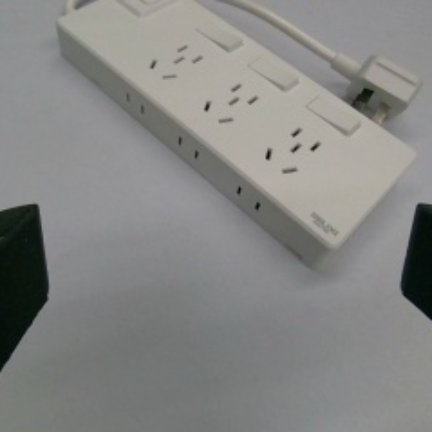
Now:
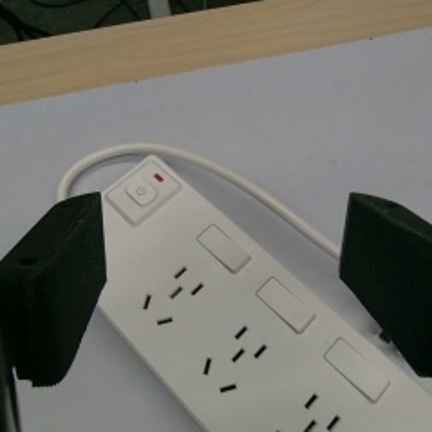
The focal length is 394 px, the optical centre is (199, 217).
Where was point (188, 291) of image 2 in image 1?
[190, 60]
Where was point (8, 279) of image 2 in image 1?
on the gripper
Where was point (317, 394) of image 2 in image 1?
[301, 128]
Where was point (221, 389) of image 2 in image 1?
[220, 121]
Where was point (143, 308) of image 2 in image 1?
[150, 67]
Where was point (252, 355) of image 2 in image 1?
[246, 102]
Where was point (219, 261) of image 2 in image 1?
[216, 44]
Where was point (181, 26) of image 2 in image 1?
out of view
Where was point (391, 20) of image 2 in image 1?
out of view
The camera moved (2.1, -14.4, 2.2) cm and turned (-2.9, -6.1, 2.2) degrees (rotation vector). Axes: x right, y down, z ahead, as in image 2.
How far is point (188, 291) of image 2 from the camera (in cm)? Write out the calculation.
Same point in image 1: (190, 60)
Lens distortion: small
With the camera's turn undone = (190, 60) rotated by (2.9, 6.1, -2.2) degrees = (226, 36)
Disparity in y = 36 − 291 = -255 px
Pixels from centre = 36 − 217 = -181 px
Depth = (focal length × move down − pixels from centre × move ahead) ÷ disparity = (394 × (-14.4) − (-181) × 2.2) ÷ (-255) = (-5673.6 − (-398.2)) ÷ (-255) = -5275.4 ÷ (-255) = 20.7 cm
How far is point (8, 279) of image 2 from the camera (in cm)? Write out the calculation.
Same point in image 1: it moves with the camera, so can't triangulate
Estimated depth ≈ 7.1 cm
